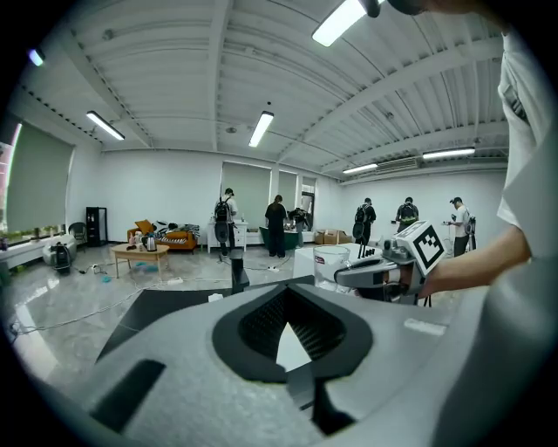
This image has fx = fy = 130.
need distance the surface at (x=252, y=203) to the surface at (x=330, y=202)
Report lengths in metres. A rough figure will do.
Going straight from the surface at (x=252, y=203) to the surface at (x=330, y=202) covers 3.1 m.

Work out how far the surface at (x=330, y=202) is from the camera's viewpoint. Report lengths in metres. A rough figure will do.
The surface at (x=330, y=202) appears at a camera distance of 5.2 m.

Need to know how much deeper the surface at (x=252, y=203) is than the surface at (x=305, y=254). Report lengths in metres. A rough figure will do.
The range offset of the surface at (x=252, y=203) beyond the surface at (x=305, y=254) is 2.4 m.

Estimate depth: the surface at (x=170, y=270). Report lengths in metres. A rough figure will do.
The depth of the surface at (x=170, y=270) is 1.8 m.

